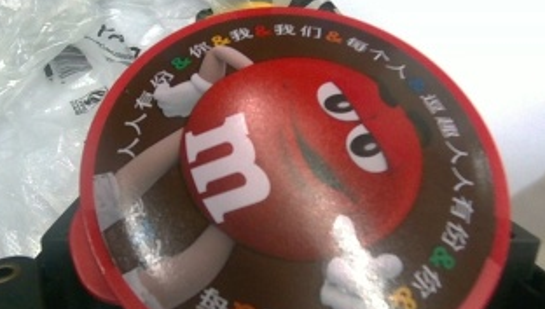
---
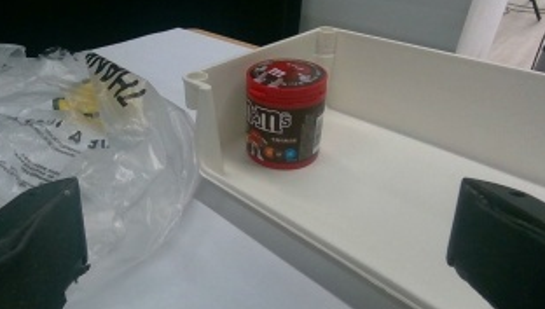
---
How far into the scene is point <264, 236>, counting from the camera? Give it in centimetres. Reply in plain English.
25.8cm from the camera.

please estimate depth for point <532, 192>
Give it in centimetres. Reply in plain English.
Roughly 31.8cm.

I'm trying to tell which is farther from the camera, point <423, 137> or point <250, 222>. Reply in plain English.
Point <423, 137> is farther.

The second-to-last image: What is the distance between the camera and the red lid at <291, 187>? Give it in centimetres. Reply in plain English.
About 5.2cm.

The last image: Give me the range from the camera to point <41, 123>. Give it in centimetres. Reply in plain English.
Its depth is about 34.4cm.

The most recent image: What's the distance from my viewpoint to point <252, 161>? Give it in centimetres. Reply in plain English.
Maybe 33.0cm.

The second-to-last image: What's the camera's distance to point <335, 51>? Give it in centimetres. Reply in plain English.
I'd say 6.3cm.

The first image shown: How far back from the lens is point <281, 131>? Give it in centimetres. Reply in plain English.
Close to 5.5cm.

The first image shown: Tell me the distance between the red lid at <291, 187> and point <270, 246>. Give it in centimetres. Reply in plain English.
~0.9cm

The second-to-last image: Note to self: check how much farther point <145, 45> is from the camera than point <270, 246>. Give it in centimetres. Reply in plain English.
Roughly 18.9cm.

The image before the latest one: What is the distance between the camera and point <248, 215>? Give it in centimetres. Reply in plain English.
Maybe 5.0cm.

